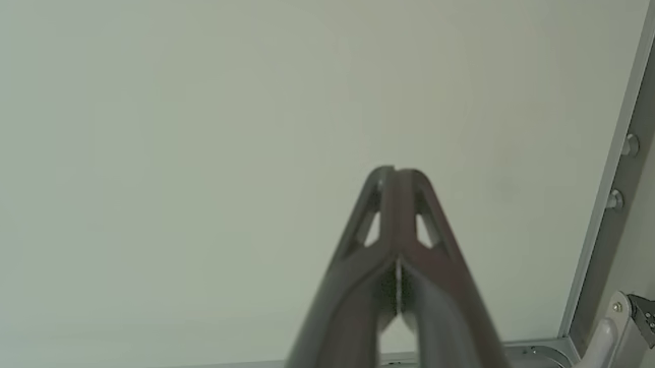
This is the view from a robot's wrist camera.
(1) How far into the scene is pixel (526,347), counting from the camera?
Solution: roughly 92.3 cm
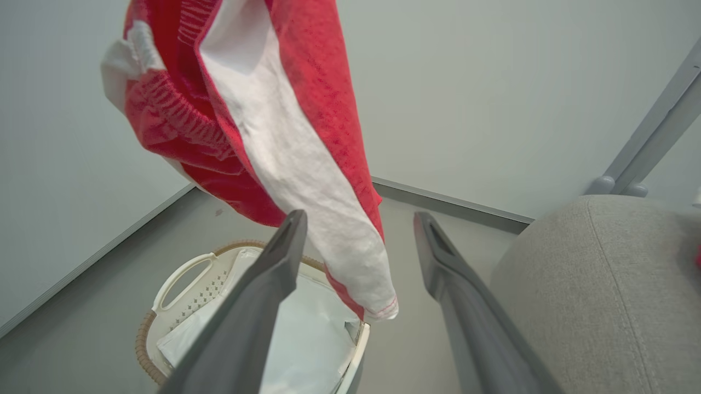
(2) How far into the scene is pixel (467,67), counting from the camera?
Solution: roughly 52.0 cm
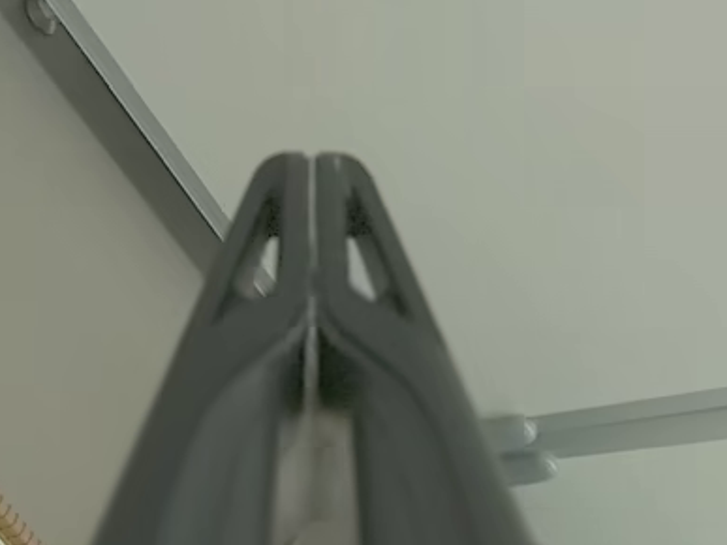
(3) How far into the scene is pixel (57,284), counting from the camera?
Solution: roughly 70.7 cm
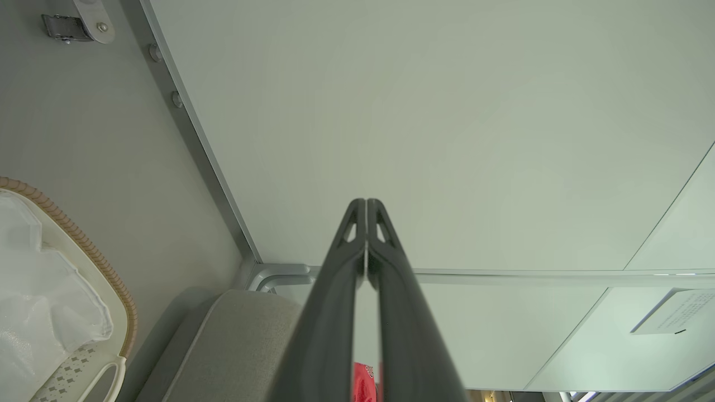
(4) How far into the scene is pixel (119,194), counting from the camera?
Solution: roughly 49.9 cm
